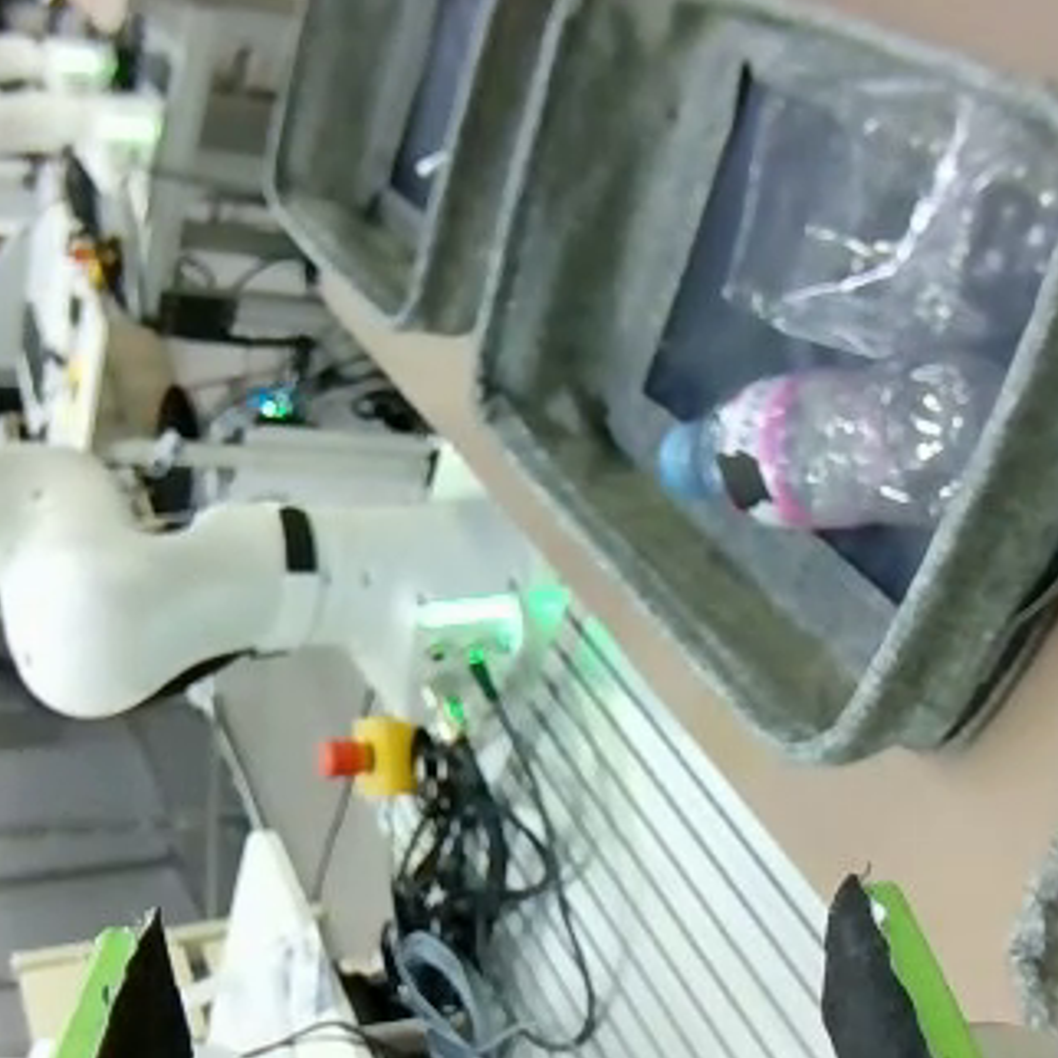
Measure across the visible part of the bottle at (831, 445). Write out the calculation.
Real size ≈ 5.6 cm
Opposite edges: (825, 368), (839, 528)
Size in pixels = √((839 − 825)² + (528 − 368)²) = 161 px
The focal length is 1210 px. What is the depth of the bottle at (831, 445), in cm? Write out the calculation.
Distance from the camera = focal length × real size ÷ size in pixels = 1210 × 5.6 ÷ 161 = 42.1 cm
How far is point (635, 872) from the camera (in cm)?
81.9
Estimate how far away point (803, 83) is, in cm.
44.8
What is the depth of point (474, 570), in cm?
92.8
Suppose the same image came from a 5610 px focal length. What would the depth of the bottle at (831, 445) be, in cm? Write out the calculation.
Distance from the camera = focal length × real size ÷ size in pixels = 5610 × 5.6 ÷ 161 = 195.1 cm
